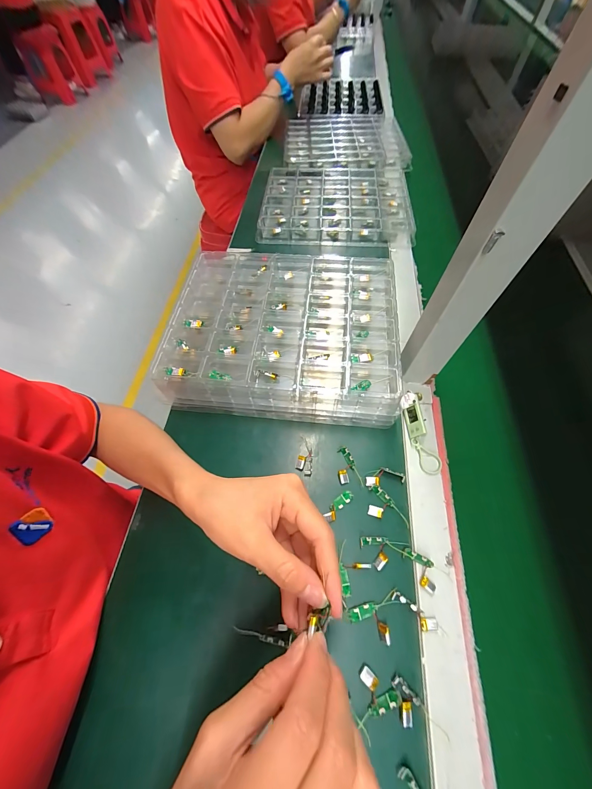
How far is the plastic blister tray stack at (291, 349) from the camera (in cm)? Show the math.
Edges: (156, 353), (400, 353)
Real size ≈ 34.4 cm
Apparent size = 400 − 156 = 244 px
Focal length ≈ 290 px
Distance from the camera = focal length × real size ÷ apparent size = 290 × 34.4 ÷ 244 = 40.9 cm
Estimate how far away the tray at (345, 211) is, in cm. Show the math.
Edges: (259, 211), (412, 212)
Real size ≈ 31.9 cm
Apparent size = √((412 − 259)² + (212 − 211)²) = 153 px
Distance from the camera = focal length × real size ÷ apparent size = 290 × 31.9 ÷ 153 = 60.5 cm
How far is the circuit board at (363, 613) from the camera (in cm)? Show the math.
Edges: (347, 617), (376, 607)
Real size ≈ 2.9 cm
Apparent size = √((376 − 347)² + (617 − 607)²) = 31 px
Distance from the camera = focal length × real size ÷ apparent size = 290 × 2.9 ÷ 31 = 27.1 cm
